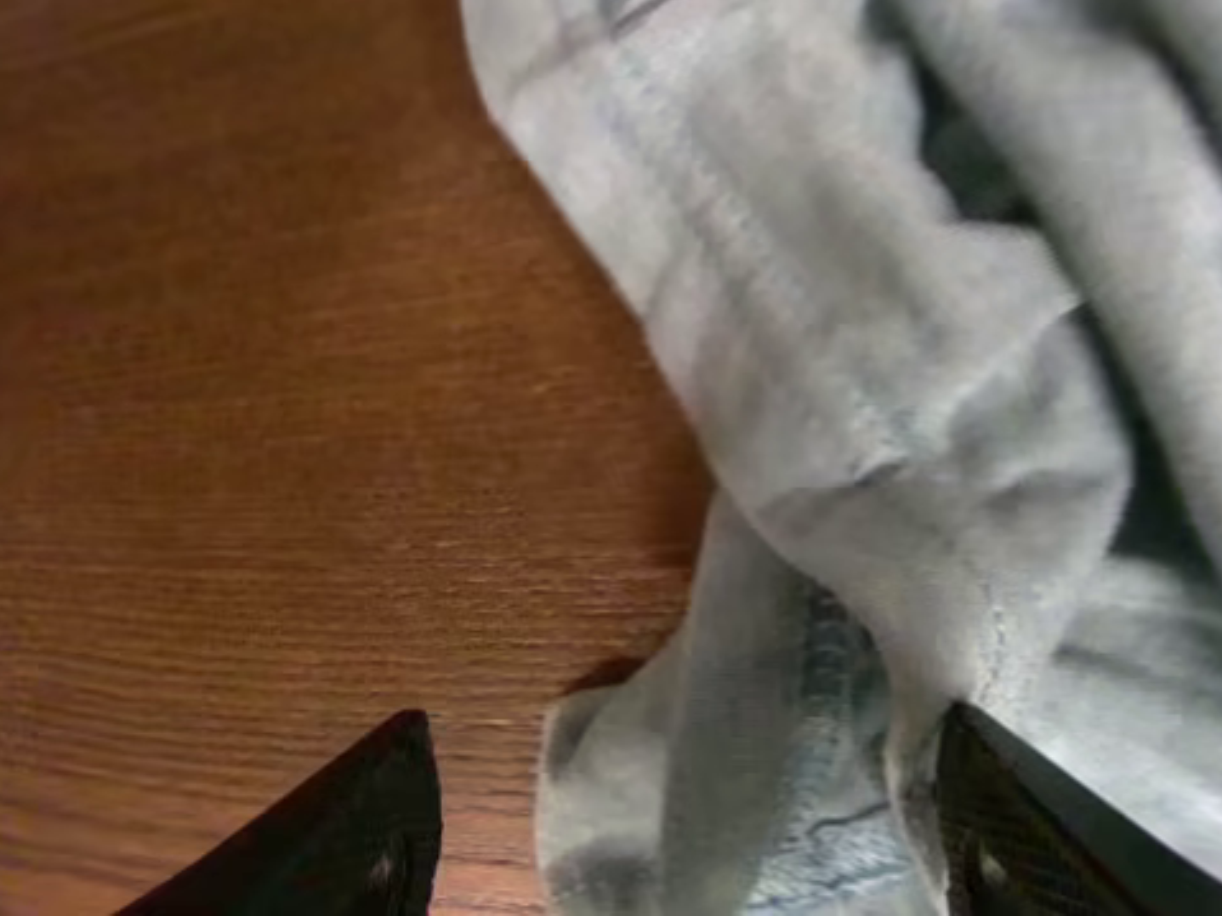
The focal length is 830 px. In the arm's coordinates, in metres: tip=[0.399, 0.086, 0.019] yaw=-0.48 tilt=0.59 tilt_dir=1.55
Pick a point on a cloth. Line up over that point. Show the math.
Cloth: pixel (1052, 253)
Spot straight below the gripper: (710, 729)
Error right in the picture ≈ 0.040 m
Error up in the picture ≈ 0.057 m
Picture right, in the arm's axes = (cos(yaw), sin(yaw)) = (cos(-0.48), sin(-0.48)) = (0.887, -0.462)
Picture up, in the arm's axes = (-sin(yaw), cos(yaw)) = (0.462, 0.887)
Move = error right × picture right + error up × picture up = 0.040 × (0.887, -0.462) + 0.057 × (0.462, 0.887) = (0.062, 0.032) m
Goal = tip + move = (0.399, 0.086) + (0.062, 0.032) = (0.461, 0.118) m
Distance to move = √(0.062² + 0.032²) = 0.070 m
Lined up before the move (within 0.02 m)? 0.070 ≥ 0.02, so no
